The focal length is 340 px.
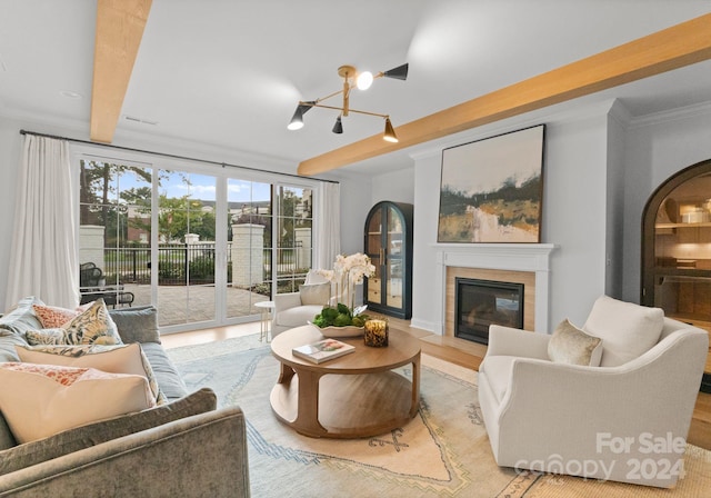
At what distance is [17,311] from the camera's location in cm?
201

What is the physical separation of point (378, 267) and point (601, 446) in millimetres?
4257

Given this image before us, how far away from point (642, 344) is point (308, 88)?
2.86m

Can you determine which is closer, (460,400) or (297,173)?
(460,400)

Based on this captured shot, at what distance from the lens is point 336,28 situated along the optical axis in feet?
6.88

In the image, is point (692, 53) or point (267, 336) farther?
point (267, 336)

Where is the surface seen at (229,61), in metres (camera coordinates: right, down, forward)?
(-0.92, -1.37, 2.50)

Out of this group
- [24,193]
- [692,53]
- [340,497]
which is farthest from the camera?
[24,193]

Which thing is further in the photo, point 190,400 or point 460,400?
point 460,400

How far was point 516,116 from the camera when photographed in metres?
3.30

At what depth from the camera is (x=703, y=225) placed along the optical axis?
286 cm

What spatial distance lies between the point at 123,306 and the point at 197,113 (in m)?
2.54

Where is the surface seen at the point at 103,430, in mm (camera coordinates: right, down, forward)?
(-687, 496, 934)

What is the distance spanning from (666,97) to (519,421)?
3118 mm

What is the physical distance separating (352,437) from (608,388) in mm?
1385

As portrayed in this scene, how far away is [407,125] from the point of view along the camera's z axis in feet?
12.4

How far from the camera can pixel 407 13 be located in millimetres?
1964

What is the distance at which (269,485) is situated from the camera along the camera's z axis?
169 cm

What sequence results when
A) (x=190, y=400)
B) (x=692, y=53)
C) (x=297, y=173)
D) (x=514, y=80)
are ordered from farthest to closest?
(x=297, y=173)
(x=514, y=80)
(x=692, y=53)
(x=190, y=400)

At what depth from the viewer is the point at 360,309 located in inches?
118

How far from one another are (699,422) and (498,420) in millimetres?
1692

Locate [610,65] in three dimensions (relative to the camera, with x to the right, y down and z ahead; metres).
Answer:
(1.75, -1.26, 2.35)

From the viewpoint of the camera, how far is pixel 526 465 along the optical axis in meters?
1.77
